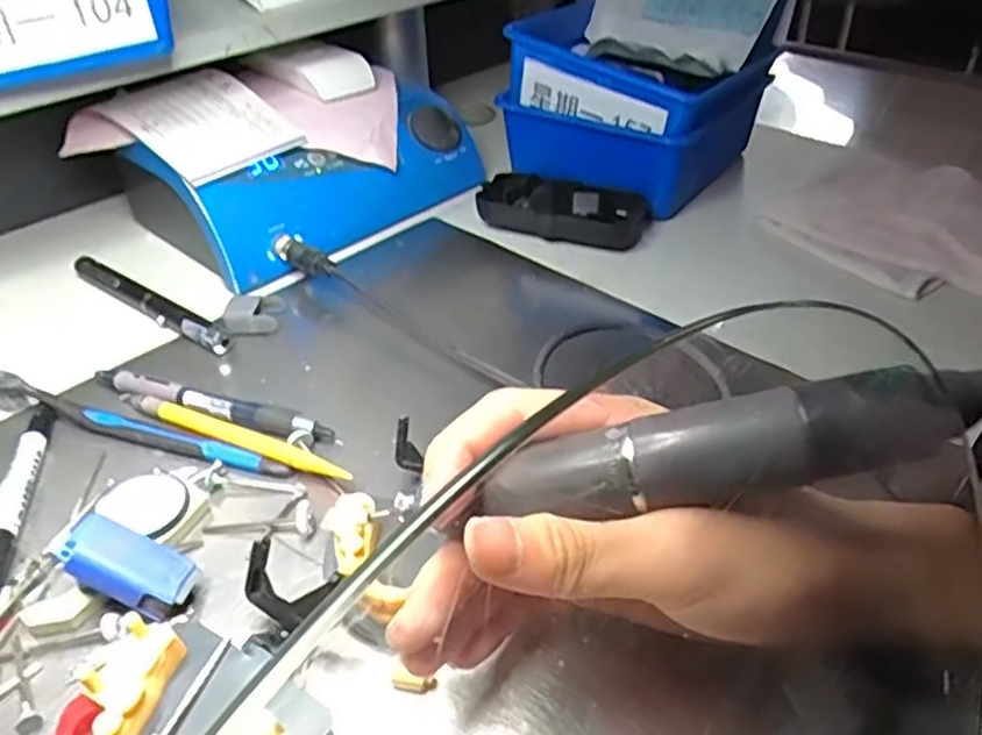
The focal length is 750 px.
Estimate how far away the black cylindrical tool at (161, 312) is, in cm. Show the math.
Edge pixels: (74, 263), (229, 346)
Actual size parallel to the image plane ≈ 10.8 cm
Size in pixels = √((229 - 74)² + (346 - 263)²) = 176 px
Distance = focal length · actual size / size in pixels = 750 · 10.8 / 176 = 46.0 cm
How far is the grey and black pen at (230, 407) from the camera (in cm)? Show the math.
Edge pixels: (99, 371), (336, 437)
Actual size parallel to the image plane ≈ 12.3 cm
Size in pixels = √((336 - 99)² + (437 - 371)²) = 246 px
Distance = focal length · actual size / size in pixels = 750 · 12.3 / 246 = 37.5 cm
